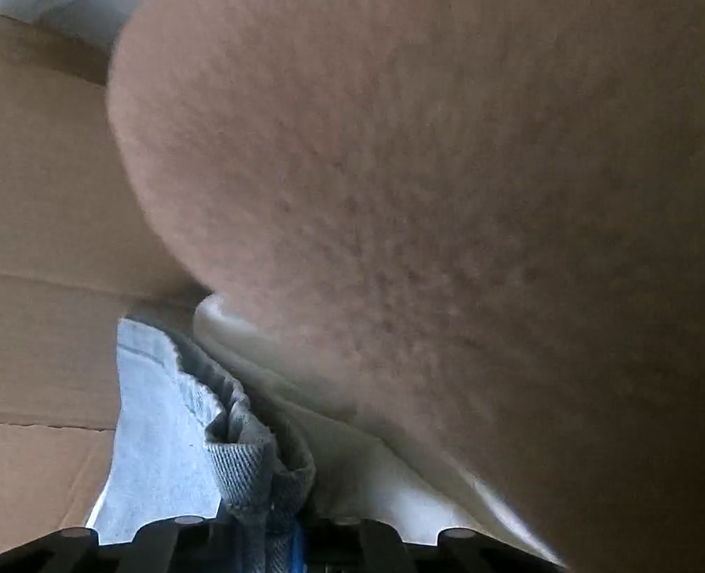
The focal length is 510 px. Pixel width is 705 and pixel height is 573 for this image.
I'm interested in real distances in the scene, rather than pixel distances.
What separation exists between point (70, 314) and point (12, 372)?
0.05 meters

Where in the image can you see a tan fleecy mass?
(520, 214)

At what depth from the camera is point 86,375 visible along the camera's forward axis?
261 millimetres

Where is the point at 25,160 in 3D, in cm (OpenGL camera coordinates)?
(-13.0, 5.7, -17.7)

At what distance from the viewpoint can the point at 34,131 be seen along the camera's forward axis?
172 millimetres

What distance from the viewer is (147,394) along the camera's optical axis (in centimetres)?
19.3

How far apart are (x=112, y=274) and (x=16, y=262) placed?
0.159ft

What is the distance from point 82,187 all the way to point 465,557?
20.2 centimetres

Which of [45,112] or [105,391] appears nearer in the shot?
[45,112]

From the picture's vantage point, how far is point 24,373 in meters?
0.24

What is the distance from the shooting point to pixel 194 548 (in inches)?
3.25

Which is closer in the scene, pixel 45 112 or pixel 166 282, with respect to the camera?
pixel 45 112

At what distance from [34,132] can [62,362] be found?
0.13 m

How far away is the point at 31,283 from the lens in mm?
211

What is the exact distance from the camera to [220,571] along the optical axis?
0.08m

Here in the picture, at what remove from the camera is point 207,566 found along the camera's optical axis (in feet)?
0.27

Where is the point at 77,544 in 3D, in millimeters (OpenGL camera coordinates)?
(-45, -42, -69)
